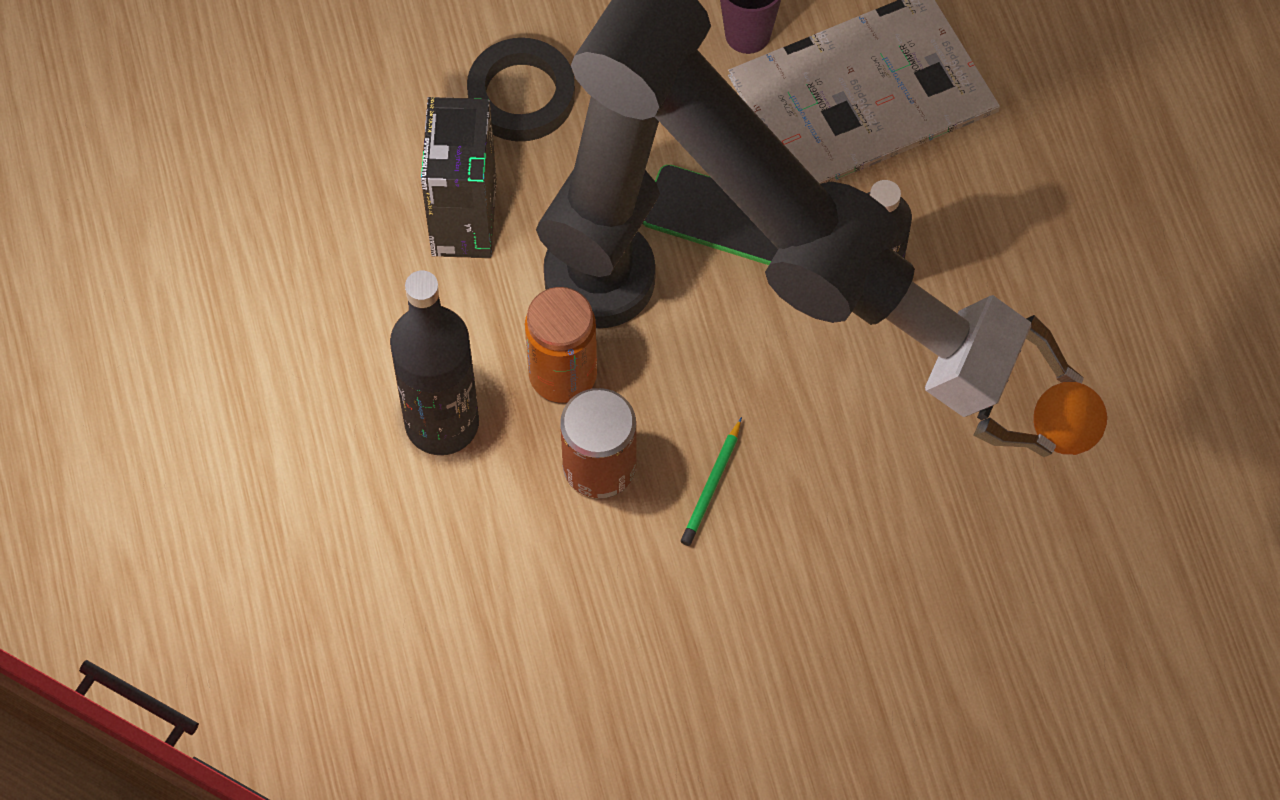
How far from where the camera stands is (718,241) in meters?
2.94

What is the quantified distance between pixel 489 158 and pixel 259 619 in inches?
20.42

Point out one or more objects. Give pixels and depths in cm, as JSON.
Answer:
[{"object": "book", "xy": [866, 88], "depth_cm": 301.3}, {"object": "jar", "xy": [561, 344], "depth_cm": 275.0}]

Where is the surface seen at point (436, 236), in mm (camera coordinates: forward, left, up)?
(2899, 209, 168)

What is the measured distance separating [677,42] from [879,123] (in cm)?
59.6

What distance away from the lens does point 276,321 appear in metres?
2.91

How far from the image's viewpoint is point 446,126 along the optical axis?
2816 mm

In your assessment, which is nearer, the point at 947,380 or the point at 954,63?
the point at 947,380

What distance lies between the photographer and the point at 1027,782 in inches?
106.33

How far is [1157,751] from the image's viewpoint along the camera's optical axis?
2714 mm

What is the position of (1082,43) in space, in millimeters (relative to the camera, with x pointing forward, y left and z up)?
(3051, -479, 386)

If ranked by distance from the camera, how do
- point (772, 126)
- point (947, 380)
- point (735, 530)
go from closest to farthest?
point (947, 380) < point (735, 530) < point (772, 126)

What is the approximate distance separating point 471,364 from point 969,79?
66.7 centimetres

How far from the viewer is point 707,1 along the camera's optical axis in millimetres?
3073

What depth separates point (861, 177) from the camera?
2981mm

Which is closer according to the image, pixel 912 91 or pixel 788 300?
pixel 788 300

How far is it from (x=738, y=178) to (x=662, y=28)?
0.513 ft

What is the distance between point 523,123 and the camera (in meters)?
2.98
